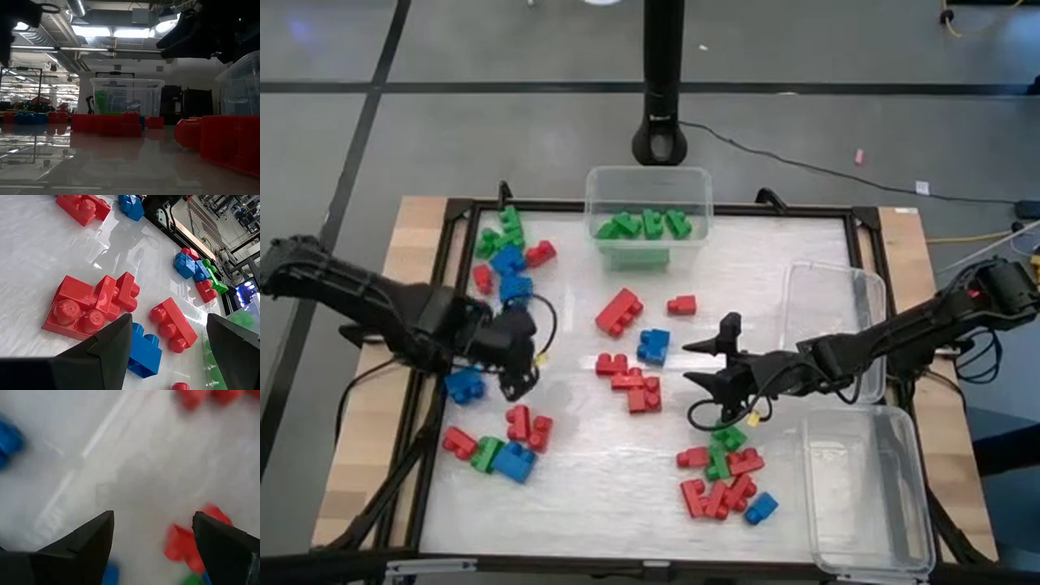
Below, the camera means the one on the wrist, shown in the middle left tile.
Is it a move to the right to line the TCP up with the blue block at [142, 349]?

no

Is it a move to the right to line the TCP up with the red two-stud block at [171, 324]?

yes

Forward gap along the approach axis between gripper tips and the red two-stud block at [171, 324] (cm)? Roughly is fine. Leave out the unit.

18

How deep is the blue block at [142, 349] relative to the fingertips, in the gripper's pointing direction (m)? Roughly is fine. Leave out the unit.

0.10

